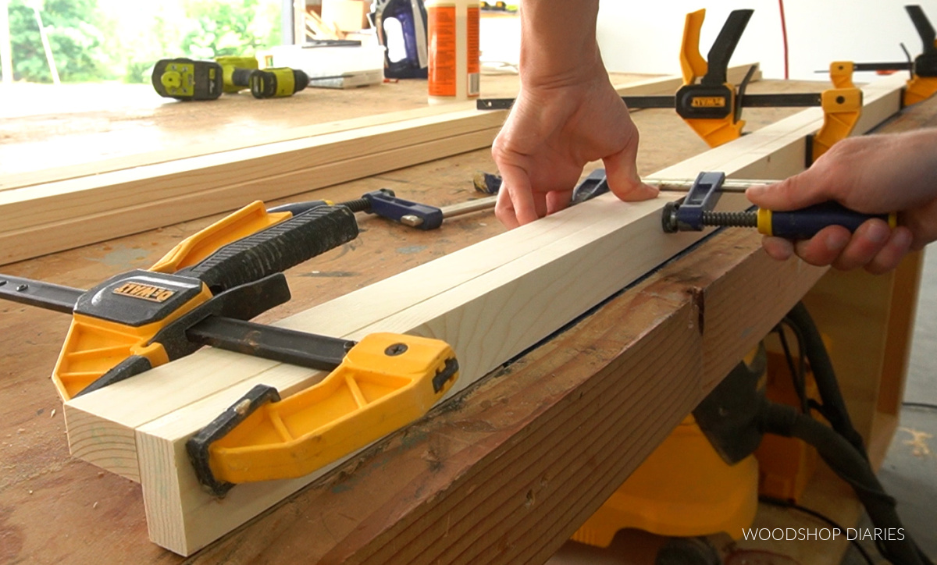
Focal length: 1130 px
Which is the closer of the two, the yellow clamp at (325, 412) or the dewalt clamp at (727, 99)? The nearer one is the yellow clamp.
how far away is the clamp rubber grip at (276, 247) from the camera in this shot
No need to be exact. 69 cm or so.
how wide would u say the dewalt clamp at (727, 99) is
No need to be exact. Best guess: 15 cm.
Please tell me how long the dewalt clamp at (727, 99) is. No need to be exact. Probably 42 cm.
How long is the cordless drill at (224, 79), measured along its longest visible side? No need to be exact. It's 23 cm long.
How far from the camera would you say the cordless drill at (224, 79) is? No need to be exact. Roughly 174 cm.
